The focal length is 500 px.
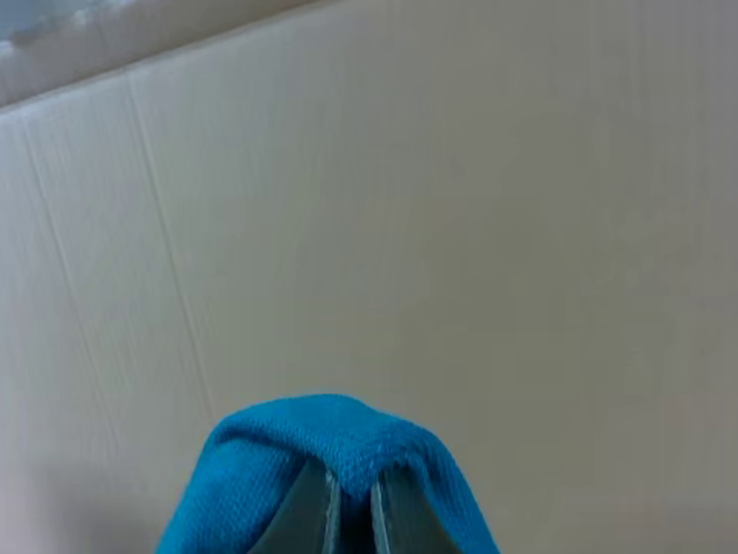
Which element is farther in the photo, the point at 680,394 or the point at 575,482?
the point at 575,482

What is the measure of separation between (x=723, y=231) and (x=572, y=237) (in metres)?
0.058

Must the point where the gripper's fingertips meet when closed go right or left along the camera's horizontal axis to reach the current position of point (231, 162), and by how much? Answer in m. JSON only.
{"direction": "left", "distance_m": 0.073}

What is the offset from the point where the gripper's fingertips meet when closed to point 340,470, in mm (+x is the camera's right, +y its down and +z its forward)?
(-3, -6, -20)

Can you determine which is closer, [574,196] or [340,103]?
[574,196]

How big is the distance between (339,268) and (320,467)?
0.193m

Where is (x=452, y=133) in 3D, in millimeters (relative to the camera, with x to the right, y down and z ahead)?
(38, -66, 227)

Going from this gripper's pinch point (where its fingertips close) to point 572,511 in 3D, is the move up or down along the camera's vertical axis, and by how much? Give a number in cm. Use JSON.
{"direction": "down", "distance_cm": 8.9}

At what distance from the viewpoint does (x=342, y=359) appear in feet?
0.924

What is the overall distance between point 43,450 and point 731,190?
0.489 metres

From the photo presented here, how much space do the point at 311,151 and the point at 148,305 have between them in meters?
0.154

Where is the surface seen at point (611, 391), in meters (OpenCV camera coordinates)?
(0.116, 0.055, 0.239)

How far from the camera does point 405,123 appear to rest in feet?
0.764

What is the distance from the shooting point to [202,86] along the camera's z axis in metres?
0.262

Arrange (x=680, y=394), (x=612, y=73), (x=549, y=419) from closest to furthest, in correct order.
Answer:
1. (x=612, y=73)
2. (x=680, y=394)
3. (x=549, y=419)

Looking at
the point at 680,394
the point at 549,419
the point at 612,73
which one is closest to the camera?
the point at 612,73

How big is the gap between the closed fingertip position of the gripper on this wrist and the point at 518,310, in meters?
0.166

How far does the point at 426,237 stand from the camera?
24.6 cm

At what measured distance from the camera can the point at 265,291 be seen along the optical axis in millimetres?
286

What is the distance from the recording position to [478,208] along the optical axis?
9.20 inches

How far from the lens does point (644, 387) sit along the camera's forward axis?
23.3 centimetres

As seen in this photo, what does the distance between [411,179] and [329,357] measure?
0.111 m

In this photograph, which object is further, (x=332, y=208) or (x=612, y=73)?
(x=332, y=208)

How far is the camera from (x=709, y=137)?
19.6 cm

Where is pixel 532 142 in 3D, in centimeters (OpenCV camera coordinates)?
(7.1, -5.9, 21.8)

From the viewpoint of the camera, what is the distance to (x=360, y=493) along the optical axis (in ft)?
0.237

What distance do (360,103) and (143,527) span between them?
1.168 ft
